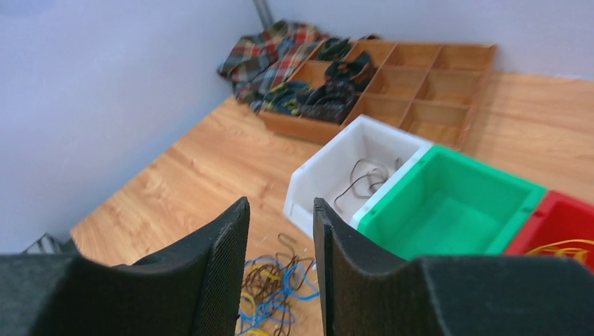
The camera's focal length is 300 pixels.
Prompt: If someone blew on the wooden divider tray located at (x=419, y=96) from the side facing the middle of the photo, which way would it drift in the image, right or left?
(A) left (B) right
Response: B

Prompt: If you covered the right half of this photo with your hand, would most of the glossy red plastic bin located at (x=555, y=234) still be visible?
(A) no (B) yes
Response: A

